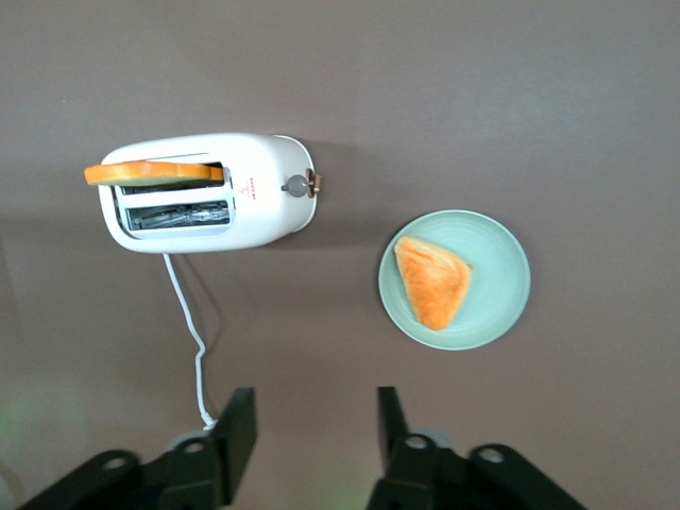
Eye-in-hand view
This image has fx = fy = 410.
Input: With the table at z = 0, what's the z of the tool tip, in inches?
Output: The tips are 17.2 inches up.
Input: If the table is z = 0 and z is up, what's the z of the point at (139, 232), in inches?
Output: It's 6.0 inches up.
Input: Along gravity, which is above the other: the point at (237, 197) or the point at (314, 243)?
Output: It's the point at (237, 197).
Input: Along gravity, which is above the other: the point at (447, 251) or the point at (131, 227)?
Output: It's the point at (131, 227).
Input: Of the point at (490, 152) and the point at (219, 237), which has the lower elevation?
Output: It's the point at (490, 152).
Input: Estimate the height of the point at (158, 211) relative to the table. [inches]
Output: It's 5.7 inches up.
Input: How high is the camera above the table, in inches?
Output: It's 22.6 inches up.
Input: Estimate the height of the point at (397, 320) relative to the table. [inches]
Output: Its height is 0.7 inches.
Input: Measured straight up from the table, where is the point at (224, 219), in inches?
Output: It's 5.7 inches up.
